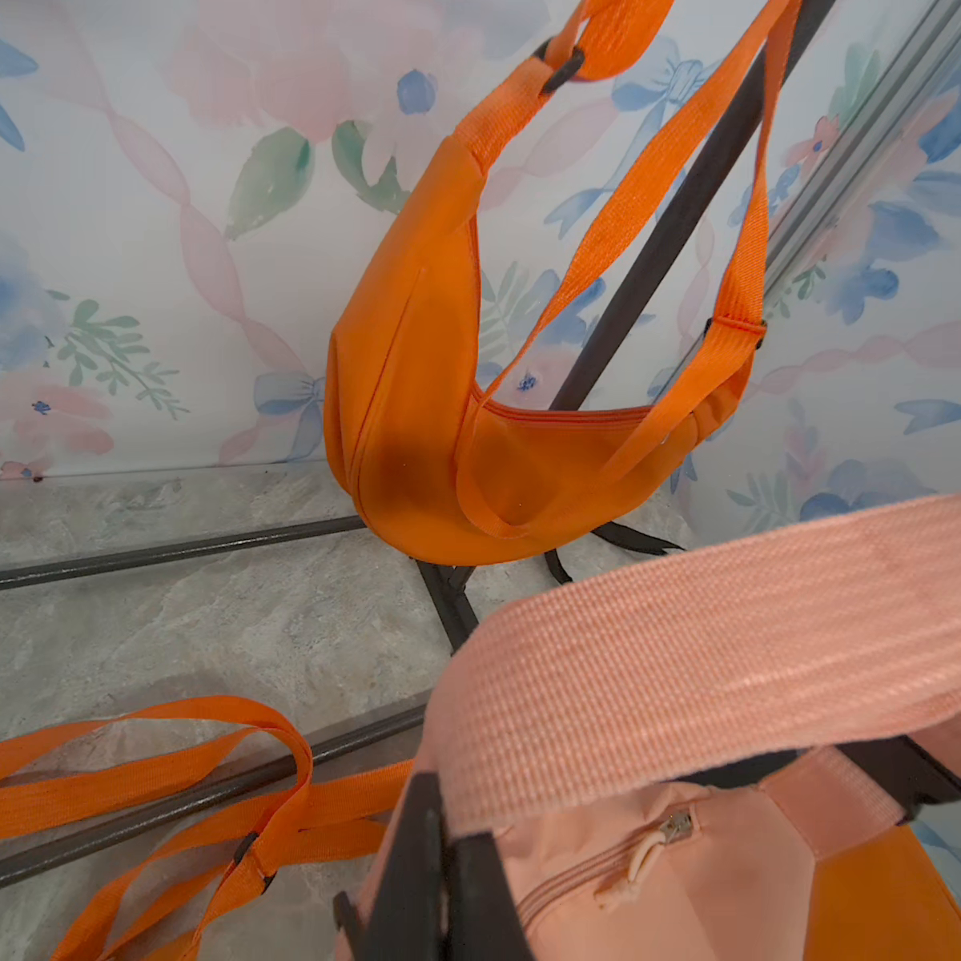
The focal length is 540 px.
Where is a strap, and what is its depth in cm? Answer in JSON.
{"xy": [868, 622], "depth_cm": 10.2}
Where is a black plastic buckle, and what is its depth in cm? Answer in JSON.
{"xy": [569, 68], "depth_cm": 19.9}
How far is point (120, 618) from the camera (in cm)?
41.3
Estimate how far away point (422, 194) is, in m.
0.23
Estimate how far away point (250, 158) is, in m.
0.38
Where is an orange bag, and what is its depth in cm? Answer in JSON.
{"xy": [479, 482], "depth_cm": 31.8}
